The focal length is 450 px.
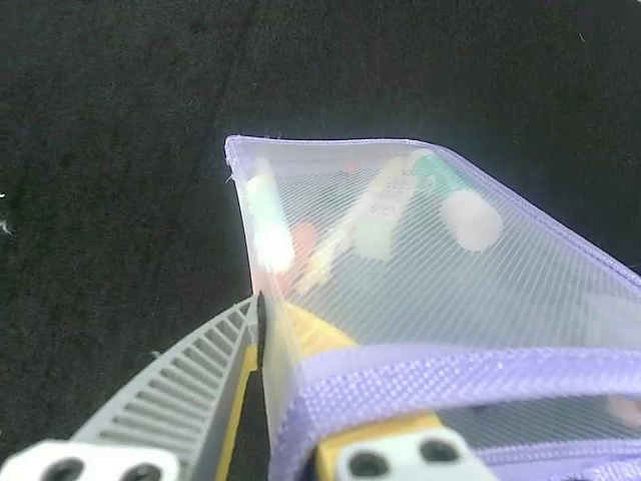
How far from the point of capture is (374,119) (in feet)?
0.881

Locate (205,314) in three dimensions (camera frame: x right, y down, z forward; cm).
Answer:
(-5.9, 4.5, 26.0)

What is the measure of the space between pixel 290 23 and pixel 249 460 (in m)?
0.253

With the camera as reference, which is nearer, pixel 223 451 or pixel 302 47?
pixel 223 451

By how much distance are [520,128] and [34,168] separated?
282 mm

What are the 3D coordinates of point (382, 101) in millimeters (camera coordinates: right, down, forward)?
(43, -79, 269)

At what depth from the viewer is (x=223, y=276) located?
260mm

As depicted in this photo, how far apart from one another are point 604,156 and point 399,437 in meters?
0.280

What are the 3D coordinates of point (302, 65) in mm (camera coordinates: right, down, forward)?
(-4, -98, 265)

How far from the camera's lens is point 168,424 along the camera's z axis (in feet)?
0.279

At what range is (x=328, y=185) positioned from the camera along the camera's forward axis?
229 millimetres

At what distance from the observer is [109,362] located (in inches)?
10.02

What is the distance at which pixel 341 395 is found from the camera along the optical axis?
8.5 cm

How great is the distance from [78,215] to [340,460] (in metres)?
0.229

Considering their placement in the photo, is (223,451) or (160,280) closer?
(223,451)

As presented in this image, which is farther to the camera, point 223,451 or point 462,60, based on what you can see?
point 462,60

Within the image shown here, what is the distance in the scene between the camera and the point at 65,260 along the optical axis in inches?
9.91

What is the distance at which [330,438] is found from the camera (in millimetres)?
79

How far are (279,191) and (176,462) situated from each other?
154 millimetres

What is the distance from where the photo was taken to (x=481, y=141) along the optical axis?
0.904ft

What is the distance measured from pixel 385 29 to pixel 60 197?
0.208 m
